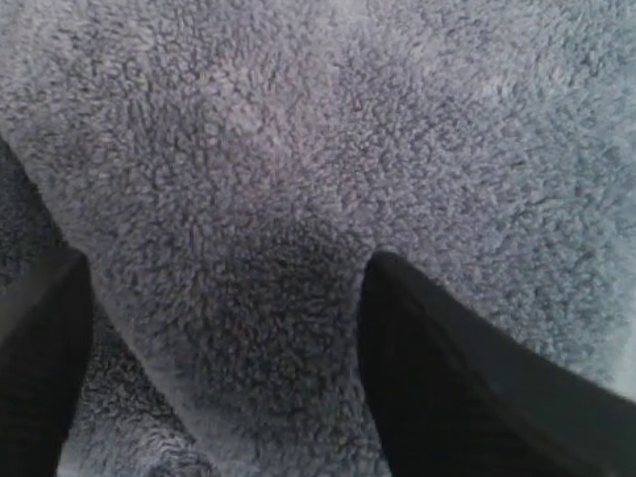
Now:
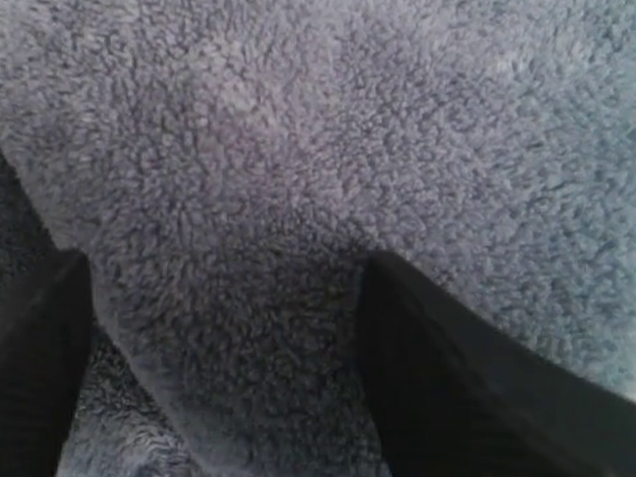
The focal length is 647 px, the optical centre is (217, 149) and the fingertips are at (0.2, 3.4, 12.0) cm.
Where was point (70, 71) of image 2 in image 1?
[90, 95]
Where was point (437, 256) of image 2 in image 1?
[430, 265]
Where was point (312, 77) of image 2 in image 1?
[313, 100]
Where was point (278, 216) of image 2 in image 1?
[282, 228]
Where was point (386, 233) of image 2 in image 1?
[382, 244]
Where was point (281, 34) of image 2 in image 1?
[284, 61]
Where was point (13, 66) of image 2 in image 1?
[37, 90]
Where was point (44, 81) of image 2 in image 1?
[65, 103]
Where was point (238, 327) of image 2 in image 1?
[246, 331]
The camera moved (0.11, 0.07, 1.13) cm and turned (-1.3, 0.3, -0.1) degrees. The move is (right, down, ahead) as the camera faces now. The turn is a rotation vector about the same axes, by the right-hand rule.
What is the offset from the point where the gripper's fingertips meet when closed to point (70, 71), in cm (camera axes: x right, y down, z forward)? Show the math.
Match in image 1: (90, 95)
Lens distortion: small
Without the rotation = (90, 95) rotated by (1.3, -0.3, 0.1) degrees = (86, 80)
Parallax in x = 86 − 70 = 16 px
Pixels from centre = 86 − 217 = -131 px
Depth = (focal length × move right − pixels from centre × move ahead) ÷ parallax = (647 × 0.11 − (-131) × 1.13) ÷ 16 = (71.17 − (-148.03)) ÷ 16 = 219.2 ÷ 16 = 13.7 cm
Right of the camera = (x − centre x) × depth ÷ focal length = (70 − 217) × 13.7 ÷ 647 = -3.1 cm
Down from the camera = (y − centre y) × depth ÷ focal length = (71 − 149) × 13.7 ÷ 647 = -1.7 cm
From the fingertips = (right, down, depth) − fingertips = (-3.1, -1.7, 13.7) − (0.2, 3.4, 12.0) = (-3.3, -5.1, 1.7) cm
Between the fingers? no
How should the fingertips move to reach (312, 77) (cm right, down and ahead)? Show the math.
Match in image 1: (313, 100)
Lens distortion: small
Without the rotation = (313, 100) rotated by (1.3, -0.3, 0.1) degrees = (310, 85)
Parallax in y = 85 − 77 = 8 px, too small to triangulate
Depth by eye ≈ 13.5 cm
Right of the camera = (x − centre x) × depth ÷ focal length = (312 − 217) × 13.5 ÷ 647 = 2.0 cm
Down from the camera = (y − centre y) × depth ÷ focal length = (77 − 149) × 13.5 ÷ 647 = -1.5 cm
From the fingertips = (right, down, depth) − fingertips = (2.0, -1.5, 13.5) − (0.2, 3.4, 12.0) = (1.8, -4.9, 1.5) cm
Between the fingers? no
